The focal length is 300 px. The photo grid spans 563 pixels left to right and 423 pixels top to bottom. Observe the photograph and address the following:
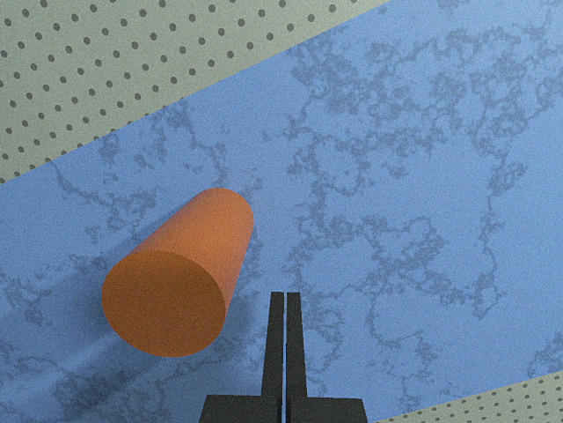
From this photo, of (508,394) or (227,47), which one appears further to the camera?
(508,394)

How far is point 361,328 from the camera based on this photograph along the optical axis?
0.588 feet

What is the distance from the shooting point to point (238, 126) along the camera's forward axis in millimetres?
145

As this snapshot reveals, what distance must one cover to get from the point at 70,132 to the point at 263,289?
0.13 meters

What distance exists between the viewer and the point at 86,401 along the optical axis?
20.2cm

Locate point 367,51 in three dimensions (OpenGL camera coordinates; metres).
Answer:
(0.039, 0.072, -0.134)

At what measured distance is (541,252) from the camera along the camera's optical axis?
0.16 m

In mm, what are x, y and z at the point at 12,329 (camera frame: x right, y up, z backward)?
(-168, -74, -185)

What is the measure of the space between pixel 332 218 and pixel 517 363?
0.15 m

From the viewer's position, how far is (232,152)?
0.488 ft

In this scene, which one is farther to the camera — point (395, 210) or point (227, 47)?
point (395, 210)

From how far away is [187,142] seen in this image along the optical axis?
0.15m

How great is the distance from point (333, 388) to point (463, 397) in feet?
0.28

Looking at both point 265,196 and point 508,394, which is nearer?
point 265,196

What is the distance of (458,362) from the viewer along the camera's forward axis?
0.609 feet

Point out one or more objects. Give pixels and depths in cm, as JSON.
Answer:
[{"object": "cylinder", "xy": [180, 277], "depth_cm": 8.4}]

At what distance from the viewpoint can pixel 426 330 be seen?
0.586 ft

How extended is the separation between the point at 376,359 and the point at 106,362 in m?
0.17
